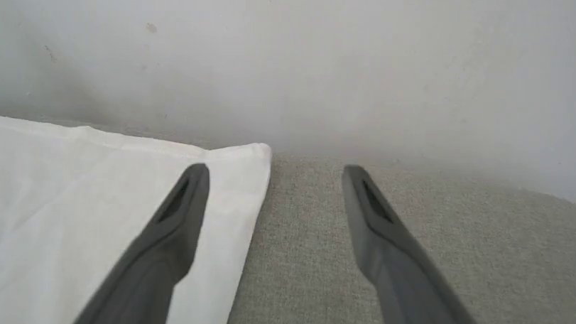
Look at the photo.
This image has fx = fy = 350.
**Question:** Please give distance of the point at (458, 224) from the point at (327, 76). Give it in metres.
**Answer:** 0.172 metres

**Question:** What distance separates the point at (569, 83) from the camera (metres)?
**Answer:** 0.312 metres

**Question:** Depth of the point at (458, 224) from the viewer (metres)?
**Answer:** 0.266 metres

